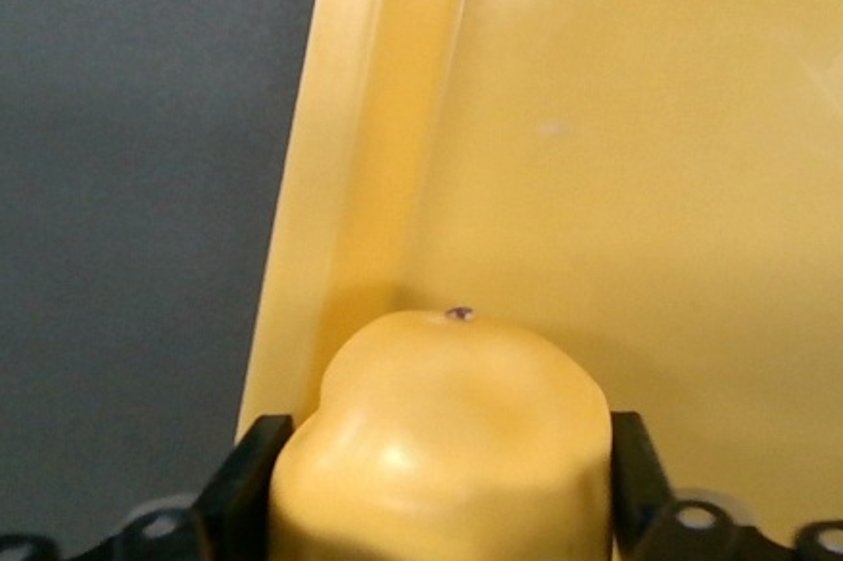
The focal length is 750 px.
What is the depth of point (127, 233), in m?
0.193
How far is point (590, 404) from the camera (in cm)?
14.0
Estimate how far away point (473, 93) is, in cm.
17.6
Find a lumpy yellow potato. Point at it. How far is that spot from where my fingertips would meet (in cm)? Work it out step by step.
Where the fingertips would meet: at (450, 478), depth ≈ 16.4 cm
Lumpy yellow potato: at (444, 410), depth ≈ 12.8 cm
Ahead = object depth − fingertip depth = 12.8 − 16.4 = -3.6 cm
Right of the fingertips ≈ 0.1 cm
Down from the fingertips ≈ -2.5 cm
Straight-line distance = √(ahead² + right² + down²) = √((-3.6)² + 0.1² + (-2.5)²) = 4.4 cm
